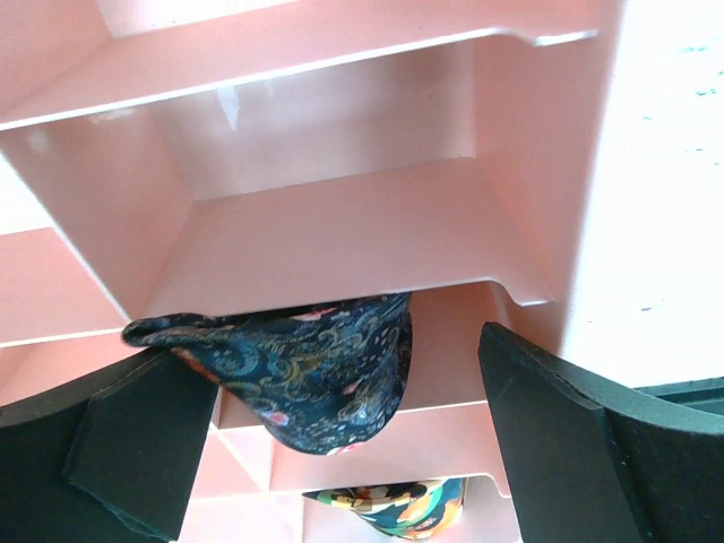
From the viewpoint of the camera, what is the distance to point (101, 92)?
0.096 meters

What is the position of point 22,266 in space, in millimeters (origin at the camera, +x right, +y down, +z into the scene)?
(-124, -4, 159)

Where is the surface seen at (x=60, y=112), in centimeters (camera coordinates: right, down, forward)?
(-6.3, -3.4, 9.1)

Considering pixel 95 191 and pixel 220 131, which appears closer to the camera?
pixel 95 191

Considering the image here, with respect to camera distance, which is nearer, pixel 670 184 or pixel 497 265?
pixel 497 265

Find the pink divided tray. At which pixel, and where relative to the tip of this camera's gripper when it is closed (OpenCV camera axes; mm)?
(341, 232), offset (-1, -33, -9)

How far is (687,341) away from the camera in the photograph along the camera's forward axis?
24.3 centimetres

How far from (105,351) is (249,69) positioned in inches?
6.50

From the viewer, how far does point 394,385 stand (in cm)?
14.5

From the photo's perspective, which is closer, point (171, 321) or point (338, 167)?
point (171, 321)

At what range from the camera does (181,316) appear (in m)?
0.121

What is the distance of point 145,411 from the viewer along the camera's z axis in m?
0.096

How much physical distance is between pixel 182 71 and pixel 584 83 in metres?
0.084

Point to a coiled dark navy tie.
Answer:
[311,367]

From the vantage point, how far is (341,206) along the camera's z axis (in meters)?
0.152

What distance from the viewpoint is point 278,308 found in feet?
0.390

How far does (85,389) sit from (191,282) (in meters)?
0.055

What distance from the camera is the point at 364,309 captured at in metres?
0.117

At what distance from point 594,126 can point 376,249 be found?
0.066 m
